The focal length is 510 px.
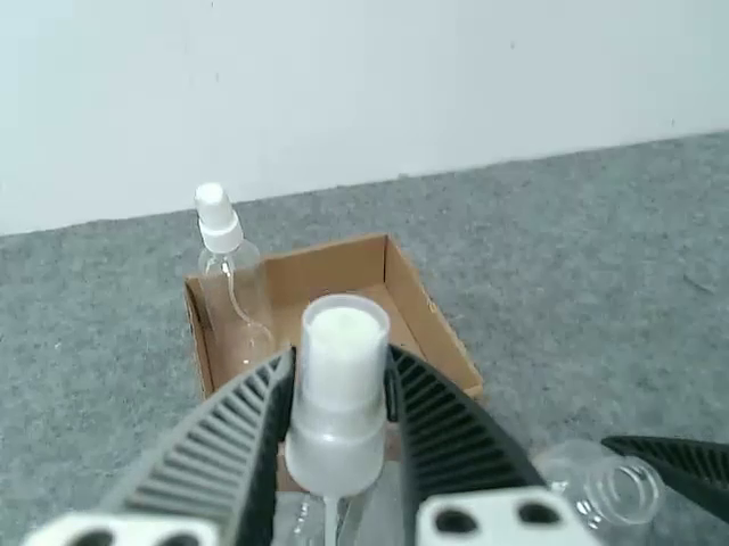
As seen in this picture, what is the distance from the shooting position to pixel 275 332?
39.7 centimetres

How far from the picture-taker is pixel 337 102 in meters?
0.484

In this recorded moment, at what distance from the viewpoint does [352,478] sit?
136mm

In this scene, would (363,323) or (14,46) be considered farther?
(14,46)

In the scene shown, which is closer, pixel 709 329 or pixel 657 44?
pixel 709 329

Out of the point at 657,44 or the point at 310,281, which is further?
the point at 657,44

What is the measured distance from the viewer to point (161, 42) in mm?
406

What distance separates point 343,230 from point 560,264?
0.203 metres

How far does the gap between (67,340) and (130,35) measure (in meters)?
0.239

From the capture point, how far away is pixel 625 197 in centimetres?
54.2

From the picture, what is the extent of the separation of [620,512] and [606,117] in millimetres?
521

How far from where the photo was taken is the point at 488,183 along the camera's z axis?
1.825ft

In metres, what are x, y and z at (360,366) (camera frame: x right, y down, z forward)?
(-0.001, 0.022, 0.122)

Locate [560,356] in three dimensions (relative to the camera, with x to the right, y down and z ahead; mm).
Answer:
(150, 62, 392)

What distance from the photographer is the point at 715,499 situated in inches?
6.80

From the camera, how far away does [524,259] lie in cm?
47.0

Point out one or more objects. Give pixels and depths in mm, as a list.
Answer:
- plain white wall (342,81): 470 mm

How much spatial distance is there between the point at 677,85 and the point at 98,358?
0.649m
